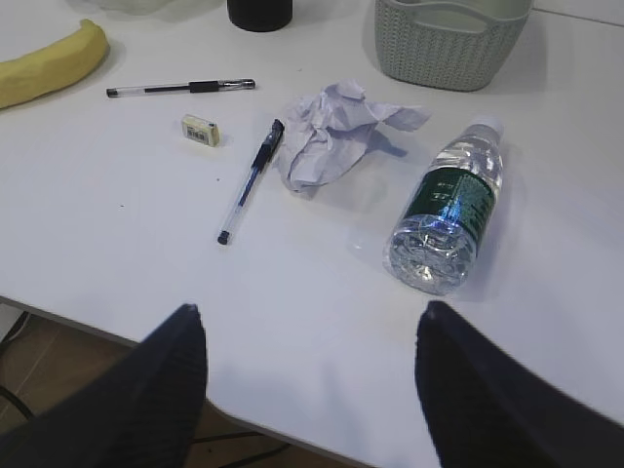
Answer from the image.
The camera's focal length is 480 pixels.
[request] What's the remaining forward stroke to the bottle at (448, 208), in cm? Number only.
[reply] 21.2
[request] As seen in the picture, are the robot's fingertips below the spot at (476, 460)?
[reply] no
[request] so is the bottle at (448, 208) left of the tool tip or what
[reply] no
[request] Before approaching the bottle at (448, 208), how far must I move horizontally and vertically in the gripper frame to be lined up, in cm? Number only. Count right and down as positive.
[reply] 10.3, 6.4
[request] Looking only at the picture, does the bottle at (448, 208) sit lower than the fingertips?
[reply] no
